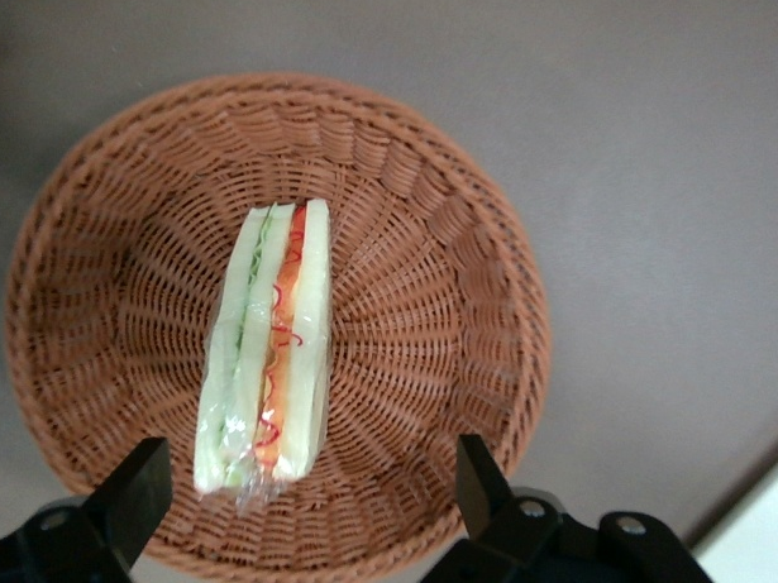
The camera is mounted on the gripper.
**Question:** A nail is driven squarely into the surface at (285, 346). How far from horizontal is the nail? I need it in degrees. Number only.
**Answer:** 49

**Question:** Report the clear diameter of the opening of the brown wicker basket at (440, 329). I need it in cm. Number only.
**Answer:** 26.9

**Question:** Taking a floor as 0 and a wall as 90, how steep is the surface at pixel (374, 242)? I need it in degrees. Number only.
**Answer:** 5

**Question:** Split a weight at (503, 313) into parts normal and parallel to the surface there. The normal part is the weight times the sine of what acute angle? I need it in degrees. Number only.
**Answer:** 23

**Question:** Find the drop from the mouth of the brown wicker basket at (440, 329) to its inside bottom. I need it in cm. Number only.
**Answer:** 4.6

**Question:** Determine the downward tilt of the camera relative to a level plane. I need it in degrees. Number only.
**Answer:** 78

